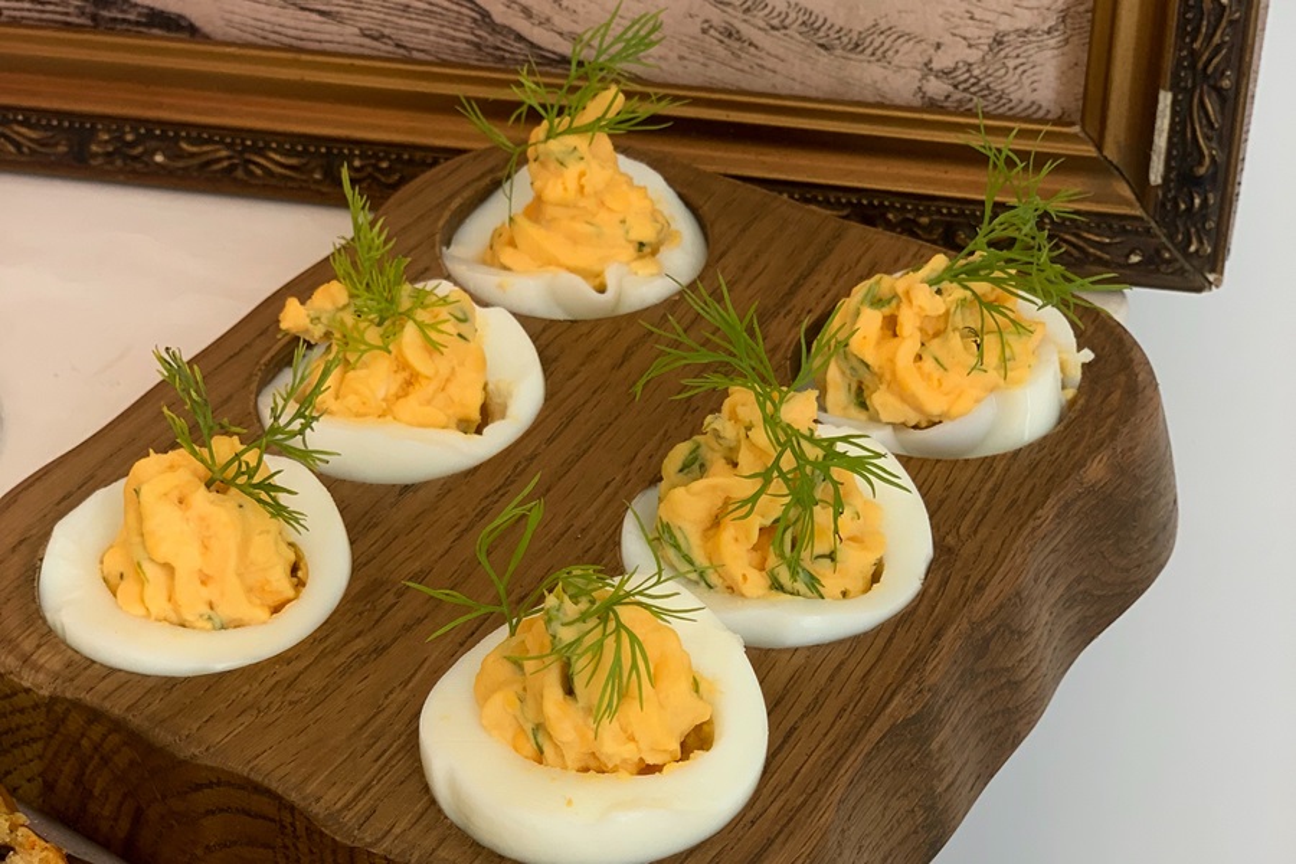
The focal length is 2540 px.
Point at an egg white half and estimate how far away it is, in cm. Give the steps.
Position in the image: (170, 641)
Opposite edges: (41, 606), (349, 572)
Span in pixels = √((349 - 41)² + (606 - 572)²) = 310 px
True span ≈ 4.7 cm
Depth = focal length × true span / span in pixels = 2540 × 4.7 / 310 = 38.5 cm
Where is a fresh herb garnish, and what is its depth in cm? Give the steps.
Position in the image: (786, 439)
Opposite edges: (691, 290), (835, 546)
Span in pixels = √((835 - 691)² + (546 - 290)²) = 294 px
True span ≈ 4.5 cm
Depth = focal length × true span / span in pixels = 2540 × 4.5 / 294 = 38.9 cm
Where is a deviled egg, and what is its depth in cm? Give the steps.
Position in the image: (775, 497)
Opposite edges: (668, 318), (858, 632)
Span in pixels = √((858 - 668)² + (632 - 318)²) = 367 px
True span ≈ 5.7 cm
Depth = focal length × true span / span in pixels = 2540 × 5.7 / 367 = 39.4 cm
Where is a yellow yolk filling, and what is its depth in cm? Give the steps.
Position in the image: (572, 699)
Opposite edges: (474, 690), (710, 716)
Span in pixels = √((710 - 474)² + (716 - 690)²) = 237 px
True span ≈ 3.4 cm
Depth = focal length × true span / span in pixels = 2540 × 3.4 / 237 = 36.4 cm
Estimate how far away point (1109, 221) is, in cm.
49.3
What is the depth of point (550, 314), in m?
0.453
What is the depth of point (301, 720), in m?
0.373
